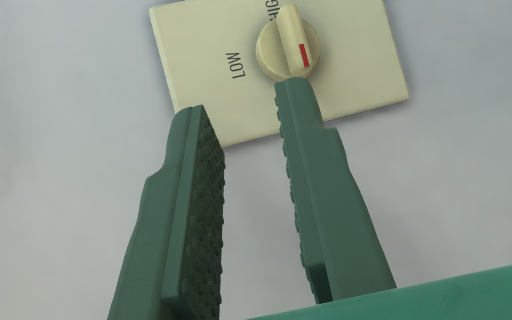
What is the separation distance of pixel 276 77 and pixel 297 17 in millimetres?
28

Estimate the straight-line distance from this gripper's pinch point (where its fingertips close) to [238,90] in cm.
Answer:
4.7

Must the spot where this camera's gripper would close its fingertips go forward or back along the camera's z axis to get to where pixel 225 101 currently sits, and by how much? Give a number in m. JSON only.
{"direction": "forward", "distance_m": 0.044}

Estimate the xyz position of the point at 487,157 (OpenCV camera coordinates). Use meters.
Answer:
(0.122, -0.001, 0.213)

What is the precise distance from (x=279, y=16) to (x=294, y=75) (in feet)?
0.086

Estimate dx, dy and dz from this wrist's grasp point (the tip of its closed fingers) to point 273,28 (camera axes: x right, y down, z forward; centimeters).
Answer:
(1.1, -3.9, 4.0)

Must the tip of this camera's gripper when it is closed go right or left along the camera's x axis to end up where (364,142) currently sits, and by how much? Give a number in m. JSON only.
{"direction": "right", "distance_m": 0.058}

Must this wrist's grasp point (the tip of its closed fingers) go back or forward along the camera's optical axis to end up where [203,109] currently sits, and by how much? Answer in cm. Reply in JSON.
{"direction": "back", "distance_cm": 1.8}

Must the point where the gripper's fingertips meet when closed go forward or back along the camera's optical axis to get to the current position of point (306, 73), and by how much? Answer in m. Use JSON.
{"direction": "forward", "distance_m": 0.041}

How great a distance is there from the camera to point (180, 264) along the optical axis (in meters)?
0.077

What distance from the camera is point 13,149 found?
179 millimetres

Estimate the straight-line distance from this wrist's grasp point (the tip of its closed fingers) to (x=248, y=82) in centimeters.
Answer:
4.9

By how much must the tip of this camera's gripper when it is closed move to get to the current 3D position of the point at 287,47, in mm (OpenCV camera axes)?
(17, -28, 32)

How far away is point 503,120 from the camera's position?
217 mm

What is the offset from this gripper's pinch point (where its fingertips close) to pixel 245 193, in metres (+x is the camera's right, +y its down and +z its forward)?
(-0.002, 0.037, 0.048)

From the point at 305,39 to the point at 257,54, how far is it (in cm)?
2.5

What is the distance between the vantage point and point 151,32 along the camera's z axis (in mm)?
192

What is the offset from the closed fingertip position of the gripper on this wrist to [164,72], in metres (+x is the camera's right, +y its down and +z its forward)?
(-0.040, -0.020, 0.047)

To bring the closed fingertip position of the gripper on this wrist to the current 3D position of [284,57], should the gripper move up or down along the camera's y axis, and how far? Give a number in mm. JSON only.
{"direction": "up", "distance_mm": 25}

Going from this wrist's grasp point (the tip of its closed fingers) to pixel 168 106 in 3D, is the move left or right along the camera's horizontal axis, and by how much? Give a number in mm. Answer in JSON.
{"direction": "left", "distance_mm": 38}
